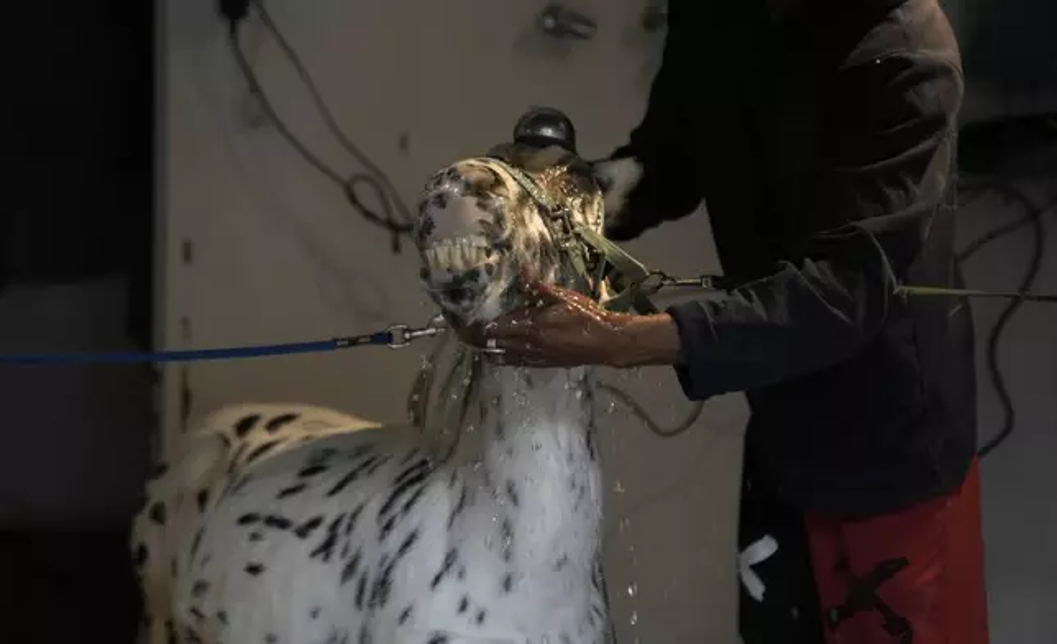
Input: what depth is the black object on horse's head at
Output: 1.94 meters
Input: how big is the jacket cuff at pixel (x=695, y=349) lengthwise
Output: 0.10 meters
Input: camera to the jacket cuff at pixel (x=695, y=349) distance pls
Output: 1.76 meters
